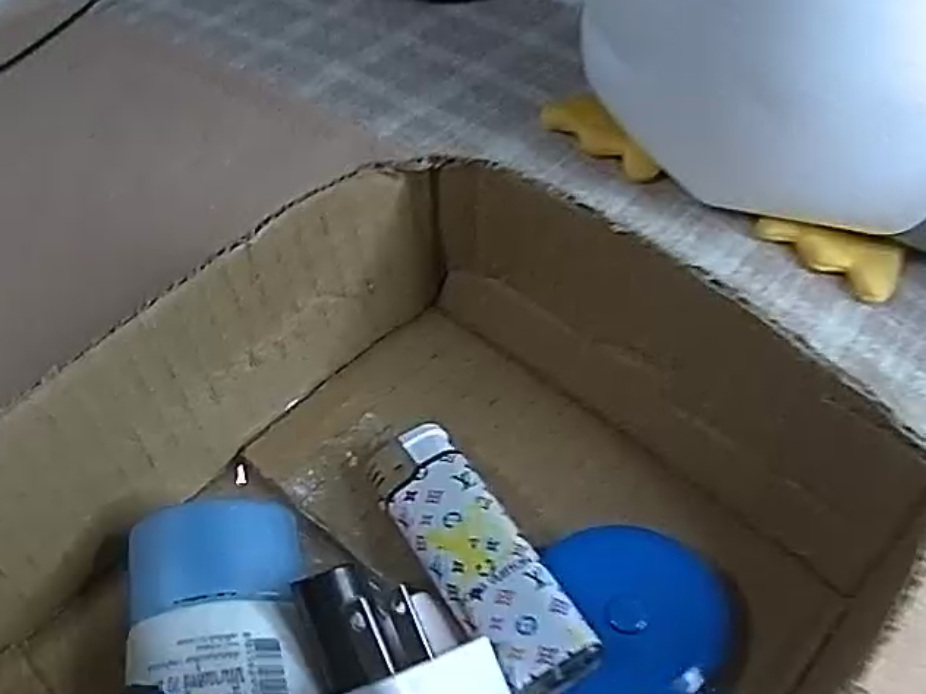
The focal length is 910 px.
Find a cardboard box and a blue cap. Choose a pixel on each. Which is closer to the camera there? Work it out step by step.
Cardboard box: pixel (605, 384), depth ≈ 24.9 cm
Blue cap: pixel (205, 549), depth ≈ 20.6 cm
Comparison: 20.6 < 24.9
Answer: blue cap
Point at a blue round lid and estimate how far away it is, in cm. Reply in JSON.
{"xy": [654, 602], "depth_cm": 20.4}
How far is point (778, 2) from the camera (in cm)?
23.4
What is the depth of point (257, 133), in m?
0.349
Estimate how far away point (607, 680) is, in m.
0.194
